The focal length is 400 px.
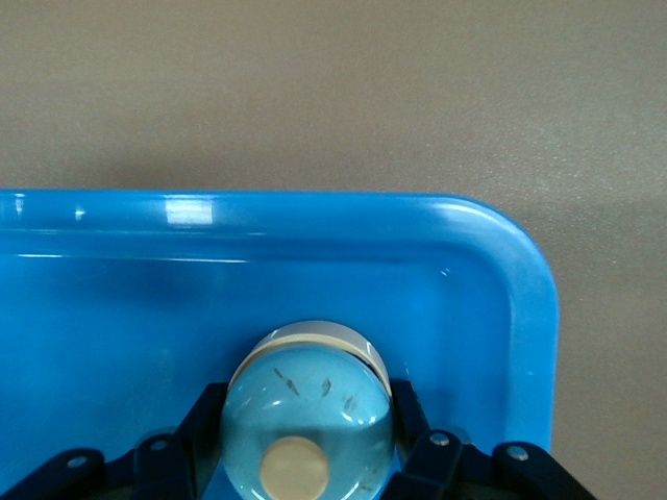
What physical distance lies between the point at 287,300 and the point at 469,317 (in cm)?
6.6

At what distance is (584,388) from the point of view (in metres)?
0.147

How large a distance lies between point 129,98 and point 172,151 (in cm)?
2.6

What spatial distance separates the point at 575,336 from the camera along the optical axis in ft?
0.480

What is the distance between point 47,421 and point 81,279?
62 mm

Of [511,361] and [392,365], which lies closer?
[511,361]

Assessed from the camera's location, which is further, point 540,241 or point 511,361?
point 540,241

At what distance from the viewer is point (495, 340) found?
0.412ft

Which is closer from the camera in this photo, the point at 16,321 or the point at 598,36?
the point at 598,36

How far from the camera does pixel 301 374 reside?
123 mm

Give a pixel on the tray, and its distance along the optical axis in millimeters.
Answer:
(521, 311), 116 millimeters

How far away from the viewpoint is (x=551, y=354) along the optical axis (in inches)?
4.60

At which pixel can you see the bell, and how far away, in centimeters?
[311,411], 12.0 centimeters

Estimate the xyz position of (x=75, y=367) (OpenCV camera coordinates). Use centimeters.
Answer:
(-10.6, 4.7, 16.2)

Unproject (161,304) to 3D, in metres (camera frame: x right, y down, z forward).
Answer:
(-0.068, 0.021, 0.157)

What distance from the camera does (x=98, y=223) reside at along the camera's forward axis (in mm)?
122

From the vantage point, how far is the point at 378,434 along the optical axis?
12.3 centimetres

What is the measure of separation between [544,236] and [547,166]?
0.99 inches

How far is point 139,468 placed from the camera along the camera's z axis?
10.2 cm
